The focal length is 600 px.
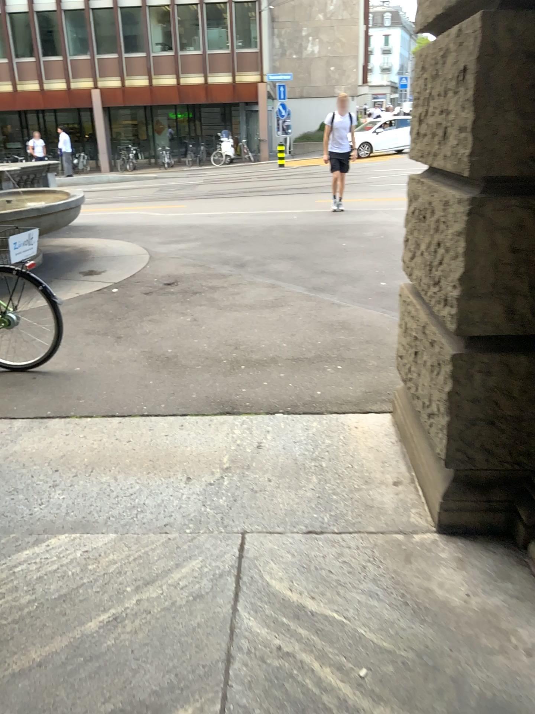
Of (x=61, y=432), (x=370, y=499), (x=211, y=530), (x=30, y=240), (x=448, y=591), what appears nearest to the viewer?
(x=448, y=591)

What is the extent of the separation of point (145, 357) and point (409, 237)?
223 centimetres

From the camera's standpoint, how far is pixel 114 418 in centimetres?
331

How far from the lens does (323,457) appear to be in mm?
2812

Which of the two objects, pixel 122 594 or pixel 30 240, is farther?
pixel 30 240

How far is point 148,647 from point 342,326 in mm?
3202

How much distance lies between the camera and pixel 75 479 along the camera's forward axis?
2686mm

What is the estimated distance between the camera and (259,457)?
285 centimetres

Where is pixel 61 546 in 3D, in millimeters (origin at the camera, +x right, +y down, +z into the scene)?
(-762, 733, 2215)

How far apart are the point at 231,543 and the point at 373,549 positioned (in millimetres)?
519

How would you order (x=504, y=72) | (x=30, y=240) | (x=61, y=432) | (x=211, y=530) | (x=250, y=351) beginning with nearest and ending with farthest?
1. (x=504, y=72)
2. (x=211, y=530)
3. (x=61, y=432)
4. (x=30, y=240)
5. (x=250, y=351)

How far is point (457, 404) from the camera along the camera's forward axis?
82.4 inches

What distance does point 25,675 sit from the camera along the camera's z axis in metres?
1.70

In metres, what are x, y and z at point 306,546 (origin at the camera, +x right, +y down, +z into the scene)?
(0.15, 0.72, 2.18)

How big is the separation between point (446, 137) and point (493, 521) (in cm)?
139

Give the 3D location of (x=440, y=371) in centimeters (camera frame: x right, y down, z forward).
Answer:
(61, 8, 210)

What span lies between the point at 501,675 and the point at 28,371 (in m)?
3.29

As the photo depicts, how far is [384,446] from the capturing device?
2.88 metres

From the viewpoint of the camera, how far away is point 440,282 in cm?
202

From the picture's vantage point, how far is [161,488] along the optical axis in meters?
2.60

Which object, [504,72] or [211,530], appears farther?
[211,530]

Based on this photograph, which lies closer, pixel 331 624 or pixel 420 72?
pixel 331 624

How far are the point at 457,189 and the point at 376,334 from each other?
98.7 inches
